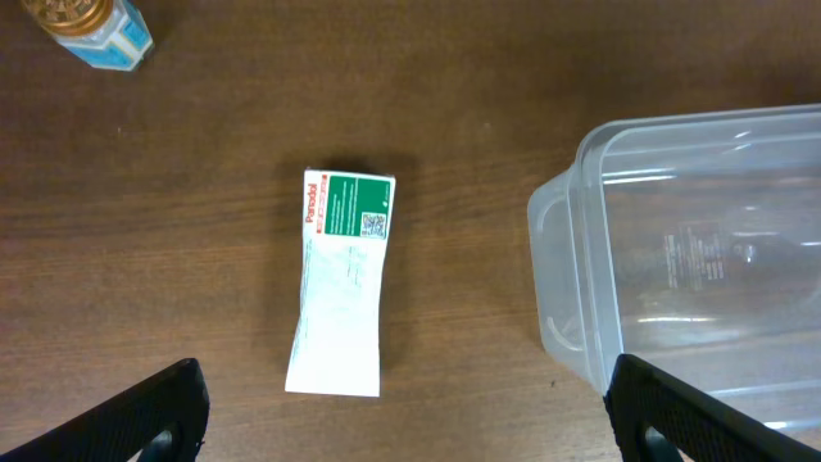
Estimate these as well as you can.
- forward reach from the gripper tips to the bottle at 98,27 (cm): 17.0
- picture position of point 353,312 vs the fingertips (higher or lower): higher
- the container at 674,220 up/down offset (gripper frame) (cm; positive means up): -4.2
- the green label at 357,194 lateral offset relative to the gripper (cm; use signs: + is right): -3.0
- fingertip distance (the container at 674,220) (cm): 25.5
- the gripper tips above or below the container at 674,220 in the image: below
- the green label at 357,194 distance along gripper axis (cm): 14.7
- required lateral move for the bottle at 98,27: left
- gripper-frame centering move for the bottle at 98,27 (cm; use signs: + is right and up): [-16.5, 7.3]
